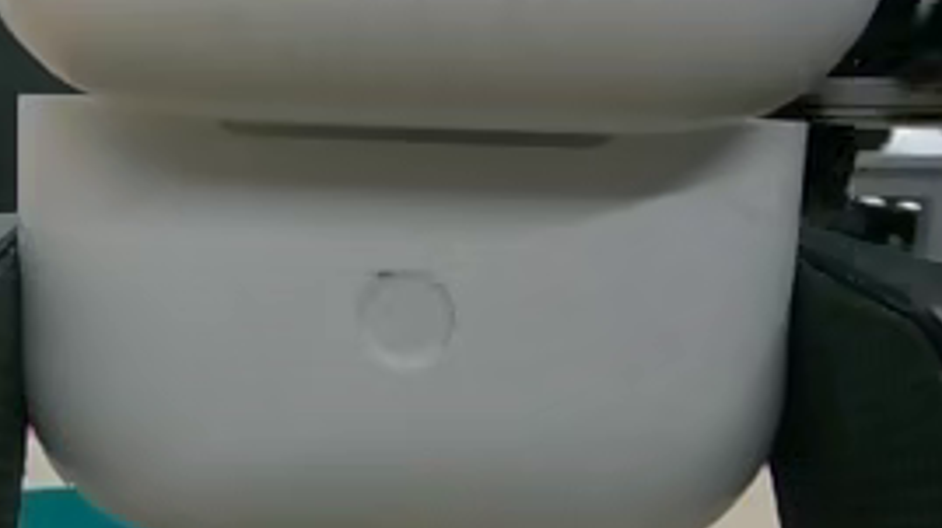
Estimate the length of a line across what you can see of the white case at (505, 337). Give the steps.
Physical size: about 4.9 cm
Opposite edges: (25, 321), (781, 347)
Size in pixels = sqrt((781 - 25)^2 + (347 - 321)^2) = 756 px
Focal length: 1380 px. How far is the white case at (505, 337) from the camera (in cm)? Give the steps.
Depth = focal length * physical size / size in pixels = 1380 * 4.9 / 756 = 8.9 cm
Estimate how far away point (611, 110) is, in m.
0.079
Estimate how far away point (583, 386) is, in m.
0.084
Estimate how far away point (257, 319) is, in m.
0.088
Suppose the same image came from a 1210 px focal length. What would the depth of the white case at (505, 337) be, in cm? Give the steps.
Depth = focal length * physical size / size in pixels = 1210 * 4.9 / 756 = 7.8 cm
